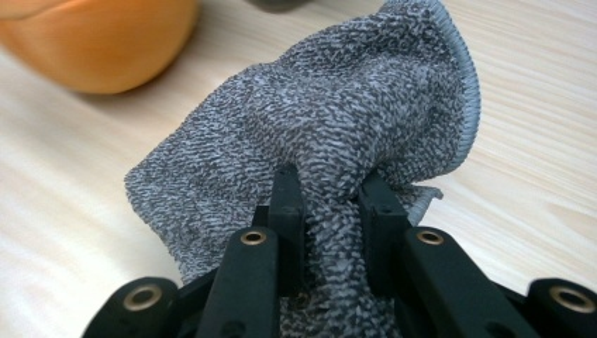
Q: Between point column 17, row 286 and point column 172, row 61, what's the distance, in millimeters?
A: 177 millimeters or so.
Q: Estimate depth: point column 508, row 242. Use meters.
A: 0.176 meters.
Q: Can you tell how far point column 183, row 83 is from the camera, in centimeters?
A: It's about 23.3 centimeters away.
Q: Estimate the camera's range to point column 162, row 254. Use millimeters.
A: Roughly 168 millimeters from the viewpoint.
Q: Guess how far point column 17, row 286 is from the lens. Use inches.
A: It's 6.2 inches away.
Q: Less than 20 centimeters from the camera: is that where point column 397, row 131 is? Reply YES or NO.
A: YES.
